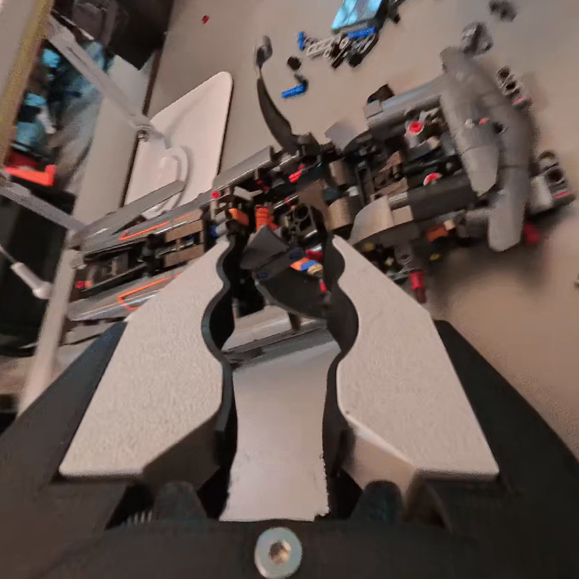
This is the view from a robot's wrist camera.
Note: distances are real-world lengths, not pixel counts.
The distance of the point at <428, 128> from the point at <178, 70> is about three hundred eighty-eight millimetres.
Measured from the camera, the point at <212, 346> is eighty-seven millimetres away.
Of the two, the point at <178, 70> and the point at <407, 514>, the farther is the point at <178, 70>.
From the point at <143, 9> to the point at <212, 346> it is five hundred eighty-five millimetres.
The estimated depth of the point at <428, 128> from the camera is one hundred ninety-nine millimetres.
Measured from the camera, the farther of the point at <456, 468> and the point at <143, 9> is the point at <143, 9>.
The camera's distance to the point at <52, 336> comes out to five hundred seventeen millimetres.
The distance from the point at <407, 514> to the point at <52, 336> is five hundred sixty-three millimetres.
